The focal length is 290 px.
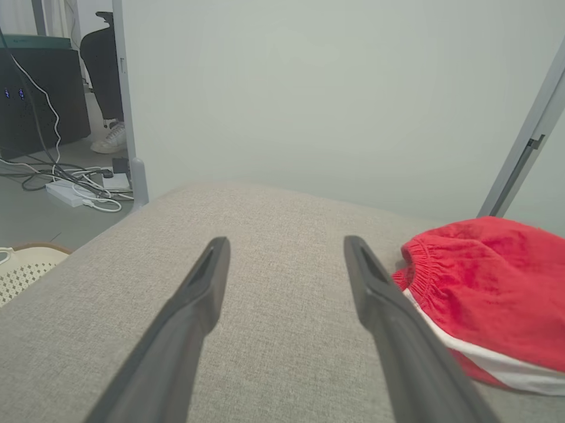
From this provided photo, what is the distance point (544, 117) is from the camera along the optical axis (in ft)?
2.05

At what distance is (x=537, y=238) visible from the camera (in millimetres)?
261

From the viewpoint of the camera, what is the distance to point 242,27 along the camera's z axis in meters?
0.70

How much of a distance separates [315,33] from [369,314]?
73.9cm

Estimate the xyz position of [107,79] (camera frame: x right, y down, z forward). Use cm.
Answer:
(-89.5, -67.9, 151.5)

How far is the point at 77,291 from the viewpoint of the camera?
0.848 ft

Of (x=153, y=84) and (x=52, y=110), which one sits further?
(x=52, y=110)

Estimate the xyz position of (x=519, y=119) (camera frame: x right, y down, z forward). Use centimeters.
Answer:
(54.3, -21.2, 63.4)

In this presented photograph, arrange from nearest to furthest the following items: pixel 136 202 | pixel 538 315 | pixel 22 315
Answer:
pixel 538 315 < pixel 22 315 < pixel 136 202

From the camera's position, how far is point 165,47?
0.77 m

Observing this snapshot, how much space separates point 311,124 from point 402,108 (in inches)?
8.77

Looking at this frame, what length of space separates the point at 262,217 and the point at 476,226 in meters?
0.25

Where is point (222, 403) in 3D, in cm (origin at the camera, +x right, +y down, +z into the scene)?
(-3.9, 12.4, 18.0)

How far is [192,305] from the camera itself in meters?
0.07

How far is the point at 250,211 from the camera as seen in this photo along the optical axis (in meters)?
0.41

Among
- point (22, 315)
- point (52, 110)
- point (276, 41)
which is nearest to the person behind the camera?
point (22, 315)

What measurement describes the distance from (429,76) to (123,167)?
1.30 m

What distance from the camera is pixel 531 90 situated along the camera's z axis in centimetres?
60.8

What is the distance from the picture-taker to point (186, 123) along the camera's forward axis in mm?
839

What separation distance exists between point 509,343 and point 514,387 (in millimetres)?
37

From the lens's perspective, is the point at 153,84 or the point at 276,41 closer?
the point at 276,41

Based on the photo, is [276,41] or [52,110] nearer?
[276,41]

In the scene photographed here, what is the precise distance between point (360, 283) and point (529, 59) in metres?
0.80
